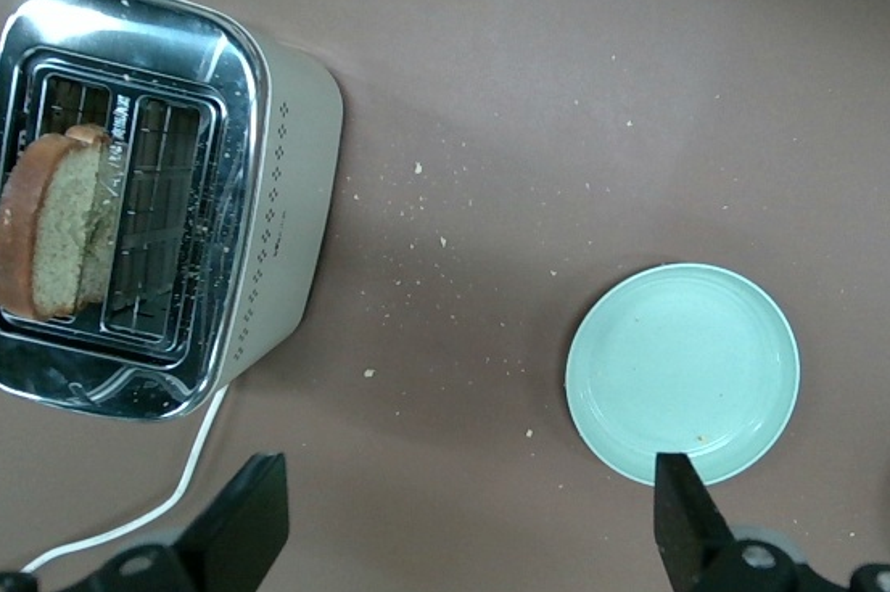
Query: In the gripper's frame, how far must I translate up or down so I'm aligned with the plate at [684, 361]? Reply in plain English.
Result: In the tool frame, the vertical correction needed to align with the plate at [684, 361] is 84 mm down.
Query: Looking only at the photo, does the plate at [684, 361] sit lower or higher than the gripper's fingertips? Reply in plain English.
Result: The plate at [684, 361] is higher in the photo.
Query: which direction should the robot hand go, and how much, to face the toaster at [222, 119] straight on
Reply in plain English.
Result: 152 mm left and 108 mm up in the gripper's frame.
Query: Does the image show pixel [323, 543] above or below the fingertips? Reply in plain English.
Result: In the image, pixel [323, 543] is below the fingertips.
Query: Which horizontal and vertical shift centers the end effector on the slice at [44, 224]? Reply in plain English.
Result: 224 mm left and 52 mm up in the gripper's frame.
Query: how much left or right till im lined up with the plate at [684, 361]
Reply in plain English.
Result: Maybe 160 mm right.
